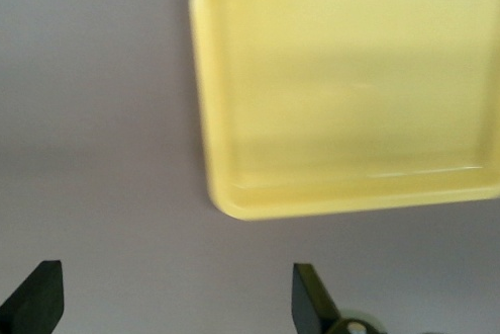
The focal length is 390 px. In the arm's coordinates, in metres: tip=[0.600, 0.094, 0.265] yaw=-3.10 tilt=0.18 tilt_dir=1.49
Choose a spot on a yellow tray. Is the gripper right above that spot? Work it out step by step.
Yellow tray: pixel (363, 76)
Where the gripper would land: (200, 112)
Offset right in the image ≈ 0.168 m
Offset up in the image ≈ 0.038 m
Image right, in the arm's axes = (cos(yaw), sin(yaw)) = (cos(-3.10), sin(-3.10)) = (-0.999, -0.042)
Image up, in the arm's axes = (-sin(yaw), cos(yaw)) = (0.042, -0.999)
Move = offset right × image right + offset up × image up = 0.168 × (-0.999, -0.042) + 0.038 × (0.042, -0.999) = (-0.166, -0.045) m
Target = tip + move = (0.600, 0.094) + (-0.166, -0.045) = (0.434, 0.049) m
Length of the move = √((-0.166)² + (-0.045)²) = 0.172 m
Lined up (within 0.02 m)? 0.172 ≥ 0.02, so no
